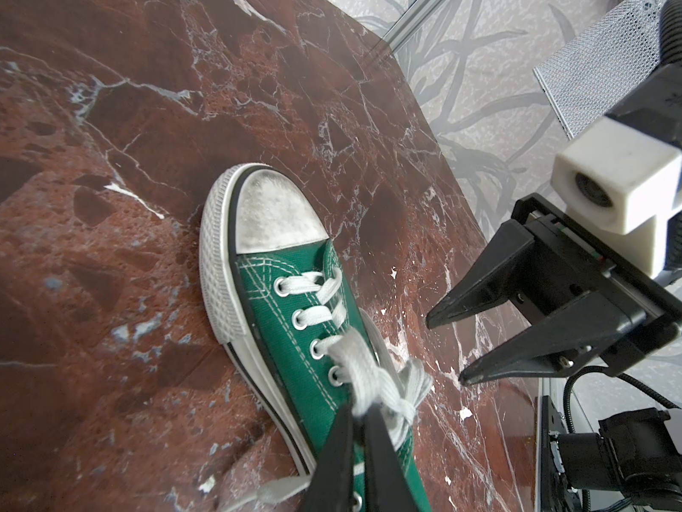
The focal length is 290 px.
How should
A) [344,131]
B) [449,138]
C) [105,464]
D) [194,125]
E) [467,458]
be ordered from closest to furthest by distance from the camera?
[105,464] → [194,125] → [467,458] → [344,131] → [449,138]

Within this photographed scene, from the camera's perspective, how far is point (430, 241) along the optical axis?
398mm

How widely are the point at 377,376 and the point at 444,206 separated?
0.441 m

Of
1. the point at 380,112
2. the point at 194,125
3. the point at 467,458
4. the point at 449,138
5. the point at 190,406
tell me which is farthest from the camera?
the point at 449,138

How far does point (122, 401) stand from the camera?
0.405 ft

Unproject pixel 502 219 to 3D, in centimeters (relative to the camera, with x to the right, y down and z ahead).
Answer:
(38.3, -8.1, 65.4)

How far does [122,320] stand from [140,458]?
0.175ft

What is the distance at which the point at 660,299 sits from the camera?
5.10 inches

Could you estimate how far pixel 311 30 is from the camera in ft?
1.234

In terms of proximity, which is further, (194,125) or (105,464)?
(194,125)

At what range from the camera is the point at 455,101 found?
2.117 feet

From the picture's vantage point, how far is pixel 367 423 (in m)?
0.082

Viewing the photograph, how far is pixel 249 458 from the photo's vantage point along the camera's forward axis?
0.147 meters

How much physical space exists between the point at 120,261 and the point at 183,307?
0.033 m

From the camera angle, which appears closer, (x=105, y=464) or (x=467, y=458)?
(x=105, y=464)

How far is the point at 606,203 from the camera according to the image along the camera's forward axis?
0.359ft

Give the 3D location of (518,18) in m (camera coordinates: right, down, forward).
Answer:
(0.357, -0.443, 0.549)

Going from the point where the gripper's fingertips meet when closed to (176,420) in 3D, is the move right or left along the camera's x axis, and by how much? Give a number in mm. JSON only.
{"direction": "left", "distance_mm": 78}

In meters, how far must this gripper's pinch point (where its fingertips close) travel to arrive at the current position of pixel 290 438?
0.078

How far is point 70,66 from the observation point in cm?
15.8

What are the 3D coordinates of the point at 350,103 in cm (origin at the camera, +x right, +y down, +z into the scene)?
(1.4, -18.8, 37.9)

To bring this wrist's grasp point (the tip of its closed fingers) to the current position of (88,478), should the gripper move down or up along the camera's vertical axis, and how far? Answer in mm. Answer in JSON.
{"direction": "down", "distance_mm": 24}

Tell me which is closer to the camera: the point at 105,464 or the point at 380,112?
the point at 105,464

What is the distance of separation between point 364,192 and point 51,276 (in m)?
0.254

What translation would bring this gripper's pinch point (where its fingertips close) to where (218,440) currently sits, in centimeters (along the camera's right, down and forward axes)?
(-6.3, 3.1, 4.6)

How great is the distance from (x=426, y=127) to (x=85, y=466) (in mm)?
647

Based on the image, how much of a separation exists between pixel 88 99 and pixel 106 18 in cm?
6.3
